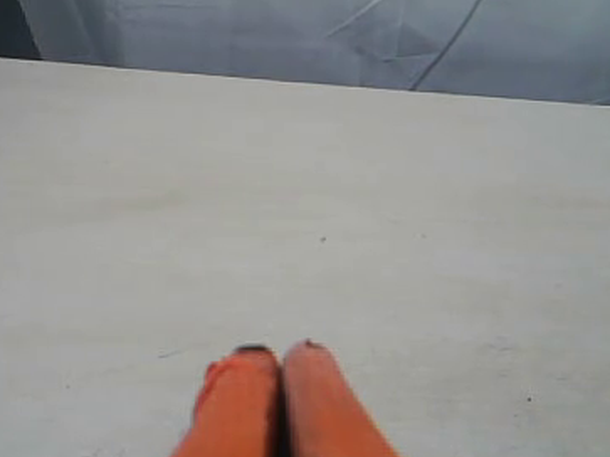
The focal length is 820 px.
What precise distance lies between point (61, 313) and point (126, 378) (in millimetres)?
58

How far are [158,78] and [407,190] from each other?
24.2 cm

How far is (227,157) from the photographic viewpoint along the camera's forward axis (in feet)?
1.875

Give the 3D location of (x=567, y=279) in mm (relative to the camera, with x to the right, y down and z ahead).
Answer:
(152, 29, 492)

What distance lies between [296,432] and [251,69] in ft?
2.302

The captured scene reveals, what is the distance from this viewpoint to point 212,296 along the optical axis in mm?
441

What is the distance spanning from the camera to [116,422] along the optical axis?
0.360m

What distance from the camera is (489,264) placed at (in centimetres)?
49.7

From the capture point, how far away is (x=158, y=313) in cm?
42.4

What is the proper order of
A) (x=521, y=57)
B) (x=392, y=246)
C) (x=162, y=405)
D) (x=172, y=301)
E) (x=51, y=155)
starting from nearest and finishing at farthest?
(x=162, y=405)
(x=172, y=301)
(x=392, y=246)
(x=51, y=155)
(x=521, y=57)

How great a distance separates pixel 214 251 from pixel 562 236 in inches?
8.74

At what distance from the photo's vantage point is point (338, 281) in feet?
1.526

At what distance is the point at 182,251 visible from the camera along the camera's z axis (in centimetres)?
47.2

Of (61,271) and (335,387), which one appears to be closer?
(335,387)

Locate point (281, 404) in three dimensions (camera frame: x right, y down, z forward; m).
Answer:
(-0.003, 0.021, 0.099)

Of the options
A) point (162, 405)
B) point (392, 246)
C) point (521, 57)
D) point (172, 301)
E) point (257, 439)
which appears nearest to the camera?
point (257, 439)

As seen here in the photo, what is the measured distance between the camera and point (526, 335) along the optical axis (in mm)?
445

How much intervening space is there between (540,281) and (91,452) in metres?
0.272

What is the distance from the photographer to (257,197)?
531 millimetres

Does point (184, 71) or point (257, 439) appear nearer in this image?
point (257, 439)

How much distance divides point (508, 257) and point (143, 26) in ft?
1.372

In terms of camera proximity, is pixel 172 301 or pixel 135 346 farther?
pixel 172 301

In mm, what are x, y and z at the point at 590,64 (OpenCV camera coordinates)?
(264, -152, 775)
